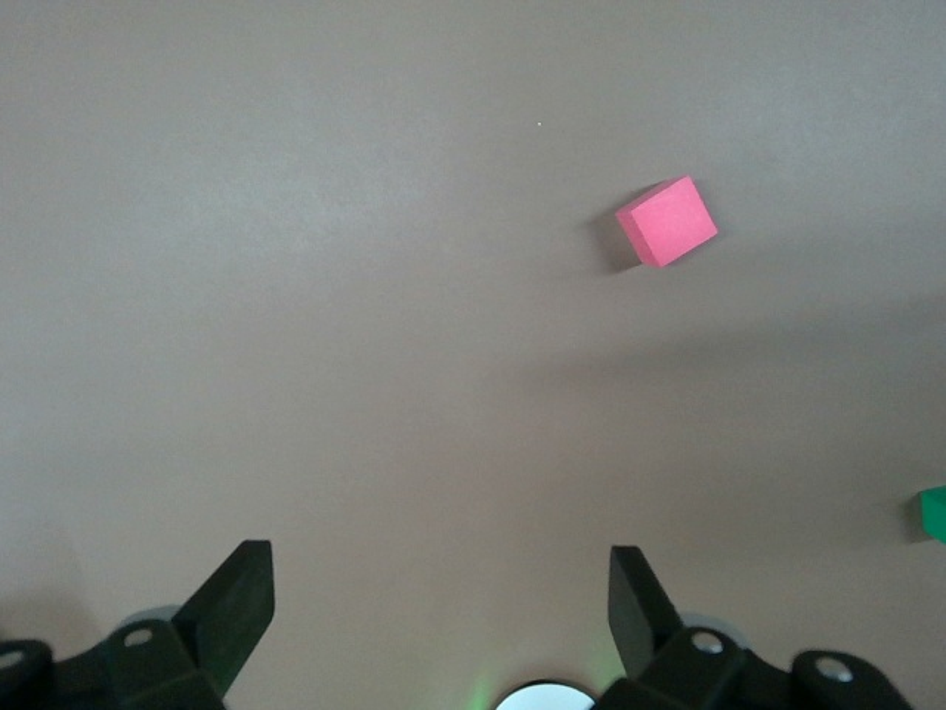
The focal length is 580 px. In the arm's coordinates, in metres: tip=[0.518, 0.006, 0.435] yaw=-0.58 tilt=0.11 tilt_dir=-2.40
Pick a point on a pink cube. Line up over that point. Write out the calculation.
Pink cube: at (668, 222)
Going straight down, the gripper lands at: (479, 340)
Offset right in the image ≈ 0.173 m
Offset up in the image ≈ 0.113 m
Image right, in the arm's axes = (cos(yaw), sin(yaw)) = (cos(-0.58), sin(-0.58)) = (0.836, -0.548)
Image up, in the arm's axes = (-sin(yaw), cos(yaw)) = (0.548, 0.836)
Move = offset right × image right + offset up × image up = 0.173 × (0.836, -0.548) + 0.113 × (0.548, 0.836) = (0.207, 0.000) m
New position = tip + move = (0.518, 0.006) + (0.207, 0.000) = (0.725, 0.006) m
Length of the move = √(0.207² + 0.000²) = 0.207 m
Lined up before moving (within 0.02 m)? 0.207 ≥ 0.02, so no
